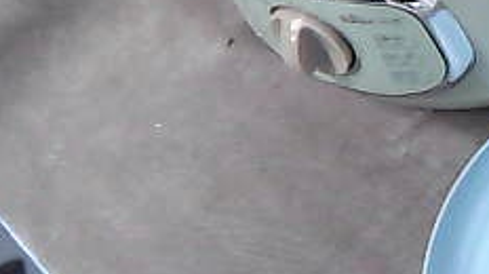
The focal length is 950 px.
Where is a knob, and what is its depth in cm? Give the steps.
Location: (313, 47)
Edge pixels: (272, 27), (353, 67)
Span in pixels = √((353 - 272)² + (67 - 27)²) = 90 px
Actual span ≈ 3.8 cm
Depth = focal length × actual span / span in pixels = 950 × 3.8 / 90 = 40.1 cm
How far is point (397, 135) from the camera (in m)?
0.458
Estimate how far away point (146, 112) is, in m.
0.519
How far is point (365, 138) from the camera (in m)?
0.464
